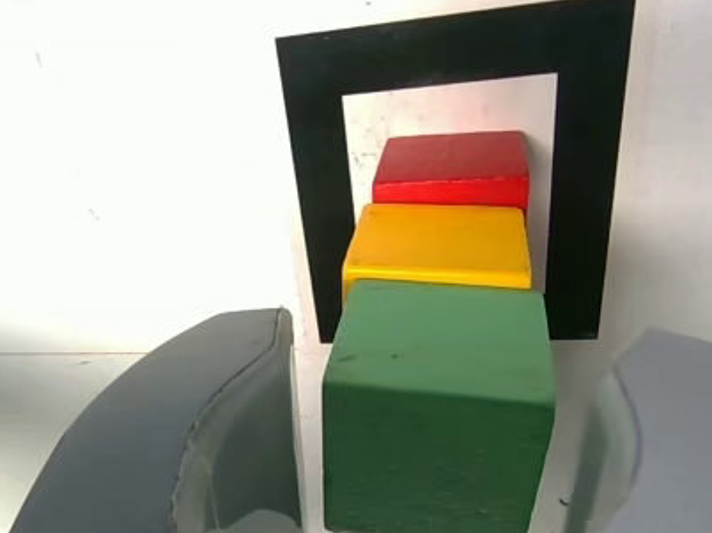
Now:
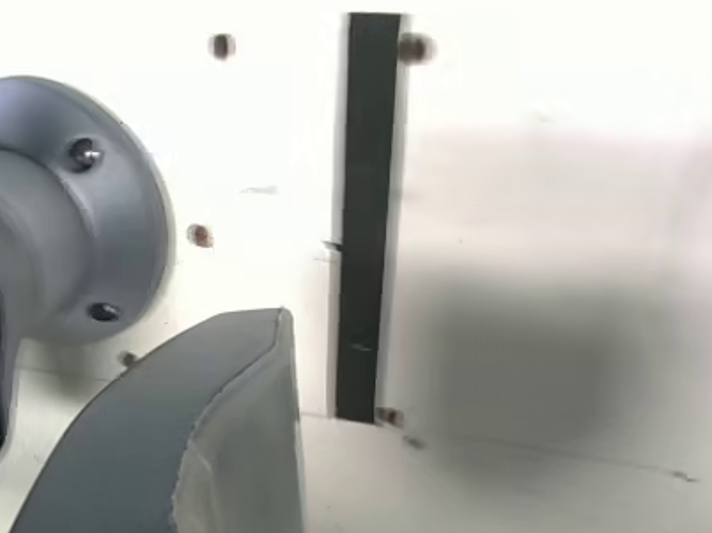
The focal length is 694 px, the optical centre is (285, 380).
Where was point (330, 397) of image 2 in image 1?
out of view
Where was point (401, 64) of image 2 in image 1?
out of view
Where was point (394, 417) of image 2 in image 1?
out of view
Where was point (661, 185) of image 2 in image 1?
[20, 87]
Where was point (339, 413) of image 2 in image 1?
out of view
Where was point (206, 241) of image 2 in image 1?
out of view
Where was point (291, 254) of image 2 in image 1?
out of view
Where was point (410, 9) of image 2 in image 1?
out of view
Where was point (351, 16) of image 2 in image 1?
out of view
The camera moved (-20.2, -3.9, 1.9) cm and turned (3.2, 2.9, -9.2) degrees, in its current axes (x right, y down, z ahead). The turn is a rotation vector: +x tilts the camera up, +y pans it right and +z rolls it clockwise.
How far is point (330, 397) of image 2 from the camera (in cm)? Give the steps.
Same point in image 1: out of view, so can't triangulate
Depth by eye ≈ 28.4 cm
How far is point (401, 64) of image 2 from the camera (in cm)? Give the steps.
Same point in image 1: out of view, so can't triangulate
Depth by eye ≈ 21.6 cm
